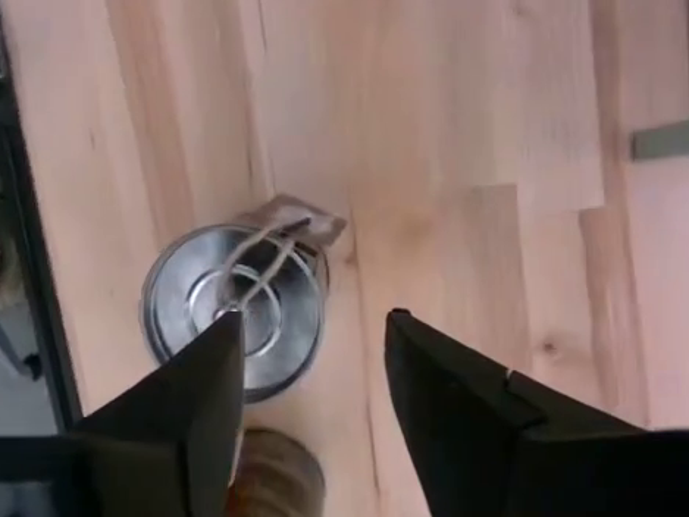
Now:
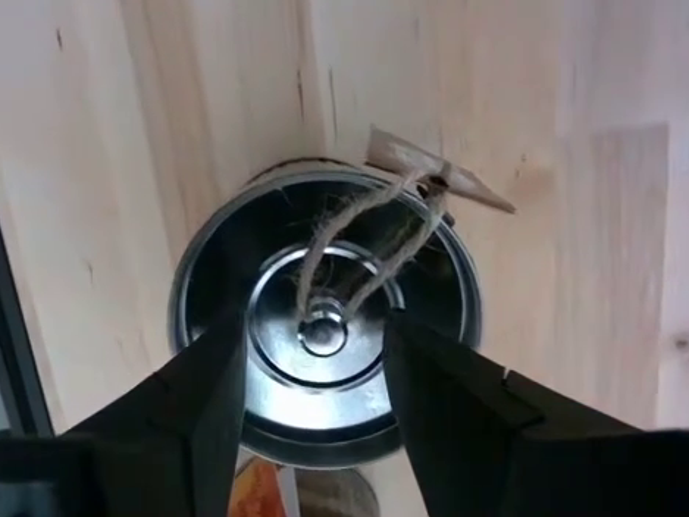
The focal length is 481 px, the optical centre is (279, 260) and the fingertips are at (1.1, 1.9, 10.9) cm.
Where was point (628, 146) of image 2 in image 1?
[486, 201]
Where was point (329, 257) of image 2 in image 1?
[235, 274]
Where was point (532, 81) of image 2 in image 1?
[410, 156]
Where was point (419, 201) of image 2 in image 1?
[276, 241]
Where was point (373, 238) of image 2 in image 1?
[261, 262]
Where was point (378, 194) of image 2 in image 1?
[250, 237]
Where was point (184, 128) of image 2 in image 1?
[173, 192]
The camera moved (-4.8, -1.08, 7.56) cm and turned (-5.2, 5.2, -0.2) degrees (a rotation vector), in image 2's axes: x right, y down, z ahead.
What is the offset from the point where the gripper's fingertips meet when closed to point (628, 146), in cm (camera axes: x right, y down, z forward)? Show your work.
Match in image 1: (486, 201)
Lens distortion: small
With the camera's turn undone = (486, 201) rotated by (5.2, -5.2, 0.2) degrees = (439, 159)
Shift in x = 439 − 628 = -189 px
Pixels from centre = 439 − 279 = 160 px
Depth = (focal length × move right − pixels from centre × move ahead) / shift = (481 × (-4.8) − 160 × 7.56) / (-189) = (-2308.8 − 1209.6) / (-189) = -3518.4 / (-189) = 18.6 cm
Right of the camera ≈ 13.7 cm
Down from the camera ≈ -4.5 cm
From the fingertips = (right, down, depth) − fingertips = (13.7, -4.5, 18.6) − (1.1, 1.9, 10.9) = (12.6, -6.4, 7.7) cm
Between the fingers? no
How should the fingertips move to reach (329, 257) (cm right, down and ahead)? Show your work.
Match in image 1: (235, 274)
Lens distortion: small
With the camera's turn undone = (235, 274) rotated by (5.2, -5.2, 0.2) degrees = (190, 230)
Shift in x = 190 − 329 = -139 px
Pixels from centre = 190 − 279 = -89 px
Depth = (focal length × move right − pixels from centre × move ahead) / shift = (481 × (-4.8) − (-89) × 7.56) / (-139) = (-2308.8 − (-672.84)) / (-139) = -1635.96 / (-139) = 11.8 cm
Right of the camera = (x − centre x) × depth / focal length = (329 − 279) × 11.8 / 481 = 1.2 cm
Down from the camera = (y − centre y) × depth / focal length = (257 − 260) × 11.8 / 481 = -0.1 cm
From the fingertips = (right, down, depth) − fingertips = (1.2, -0.1, 11.8) − (1.1, 1.9, 10.9) = (0.1, -2.0, 0.9) cm
Between the fingers? maybe
